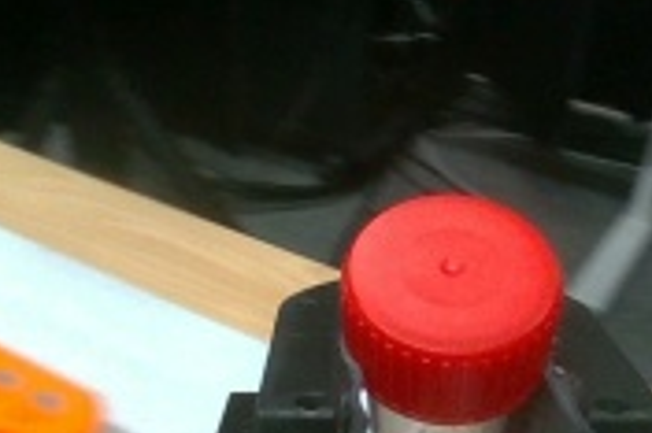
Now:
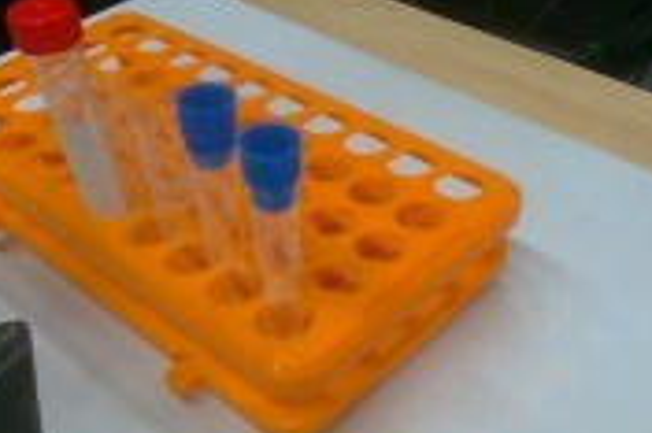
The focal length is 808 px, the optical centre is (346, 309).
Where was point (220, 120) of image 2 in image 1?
out of view
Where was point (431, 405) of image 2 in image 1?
out of view
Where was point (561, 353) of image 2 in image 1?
out of view
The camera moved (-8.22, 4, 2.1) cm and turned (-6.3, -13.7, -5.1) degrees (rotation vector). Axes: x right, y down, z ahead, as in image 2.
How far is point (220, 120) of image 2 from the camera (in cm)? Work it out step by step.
Match in image 1: out of view, so can't triangulate
Depth ≈ 21.1 cm
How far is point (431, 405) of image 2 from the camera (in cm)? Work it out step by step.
Match in image 1: out of view, so can't triangulate
Depth ≈ 28.3 cm
